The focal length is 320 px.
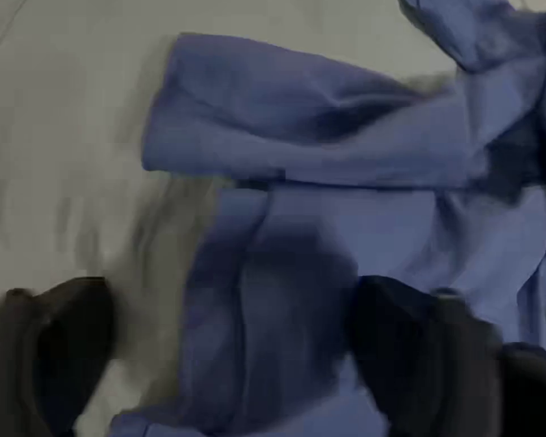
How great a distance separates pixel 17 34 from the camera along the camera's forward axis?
0.08 m

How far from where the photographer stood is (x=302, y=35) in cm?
12.2

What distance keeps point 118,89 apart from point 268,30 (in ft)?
0.22

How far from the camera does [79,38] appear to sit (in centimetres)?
8.9

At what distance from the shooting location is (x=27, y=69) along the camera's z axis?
0.267 ft

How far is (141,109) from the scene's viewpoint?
96mm

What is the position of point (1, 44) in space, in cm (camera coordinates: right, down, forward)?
(-10.1, -6.0, 7.7)

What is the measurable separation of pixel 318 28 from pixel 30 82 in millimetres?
122

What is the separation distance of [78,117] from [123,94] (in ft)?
0.06

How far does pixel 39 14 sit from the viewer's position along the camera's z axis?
8.3 centimetres

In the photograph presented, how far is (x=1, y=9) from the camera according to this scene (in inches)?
3.02

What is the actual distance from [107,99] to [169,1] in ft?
0.17

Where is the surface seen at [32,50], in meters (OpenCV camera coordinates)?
(-0.087, -0.057, 0.082)

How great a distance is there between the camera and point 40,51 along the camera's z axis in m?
0.08

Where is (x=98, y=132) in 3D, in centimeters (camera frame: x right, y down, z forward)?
(-5.6, -2.6, 9.0)

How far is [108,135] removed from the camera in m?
0.09
